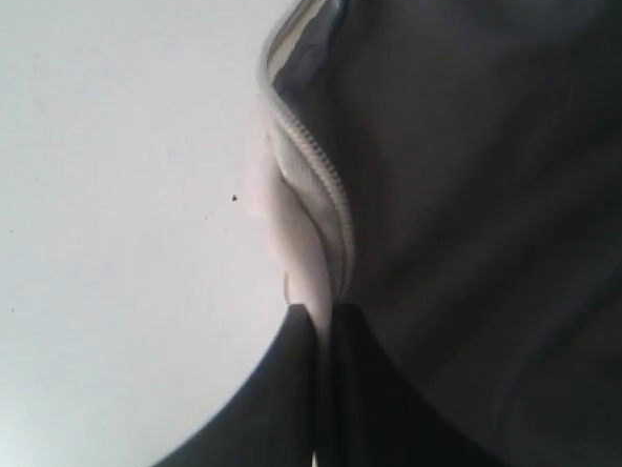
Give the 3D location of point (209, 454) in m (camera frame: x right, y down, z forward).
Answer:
(-0.012, 0.027, 0.066)

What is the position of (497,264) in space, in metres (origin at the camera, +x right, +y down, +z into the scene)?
(0.106, 0.018, 0.297)

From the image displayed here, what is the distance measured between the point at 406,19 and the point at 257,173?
0.148 meters

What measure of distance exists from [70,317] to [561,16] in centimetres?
40.6

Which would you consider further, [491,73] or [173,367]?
[173,367]

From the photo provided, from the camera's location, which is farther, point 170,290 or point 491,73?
point 170,290

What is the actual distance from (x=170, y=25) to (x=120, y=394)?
0.963 ft

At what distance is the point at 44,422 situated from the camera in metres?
0.416

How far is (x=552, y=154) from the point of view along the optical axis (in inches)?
11.68

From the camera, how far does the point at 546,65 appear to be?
297mm

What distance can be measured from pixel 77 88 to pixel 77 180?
81mm

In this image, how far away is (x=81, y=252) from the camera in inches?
16.73

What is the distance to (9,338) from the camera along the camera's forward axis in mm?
437

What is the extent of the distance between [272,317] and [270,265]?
0.118 ft

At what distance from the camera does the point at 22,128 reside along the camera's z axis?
45.7cm

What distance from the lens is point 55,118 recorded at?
448 millimetres

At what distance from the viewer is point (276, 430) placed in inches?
2.83

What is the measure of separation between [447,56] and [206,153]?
19.2 cm

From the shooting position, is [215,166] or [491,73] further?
[215,166]

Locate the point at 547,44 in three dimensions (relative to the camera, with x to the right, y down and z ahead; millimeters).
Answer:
(138, -110, 297)

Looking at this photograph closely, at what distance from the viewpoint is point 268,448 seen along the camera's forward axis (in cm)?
6.7
